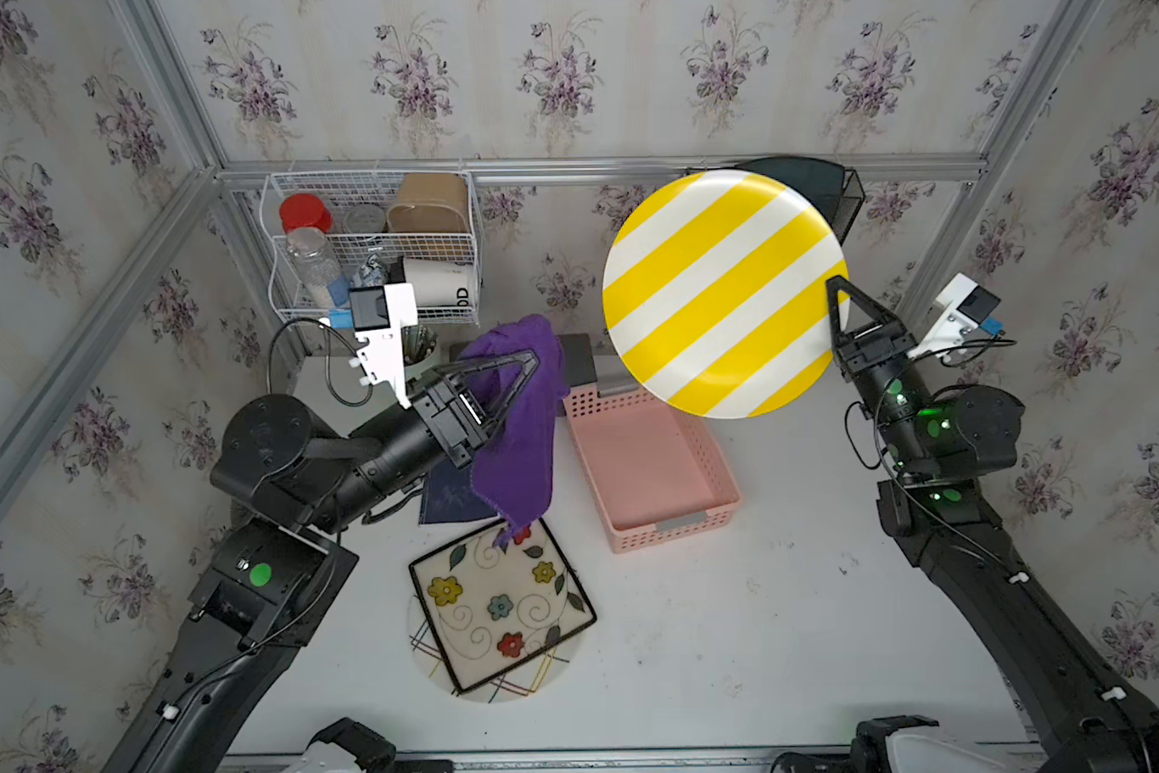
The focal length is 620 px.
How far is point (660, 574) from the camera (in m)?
0.943
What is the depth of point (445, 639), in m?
0.848
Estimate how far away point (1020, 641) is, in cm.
46.0
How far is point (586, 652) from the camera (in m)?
0.857
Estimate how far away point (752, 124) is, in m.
0.950
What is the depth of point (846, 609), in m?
0.933
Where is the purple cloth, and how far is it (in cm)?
(527, 439), 50.7 cm
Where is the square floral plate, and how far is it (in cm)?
(490, 609), 87.8 cm
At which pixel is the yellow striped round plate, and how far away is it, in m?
(718, 288), 0.638 m
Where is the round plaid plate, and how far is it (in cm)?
(535, 673), 83.3 cm
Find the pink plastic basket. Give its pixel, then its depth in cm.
(659, 475), 103.2 cm
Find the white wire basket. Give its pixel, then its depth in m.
(333, 231), 0.981 m
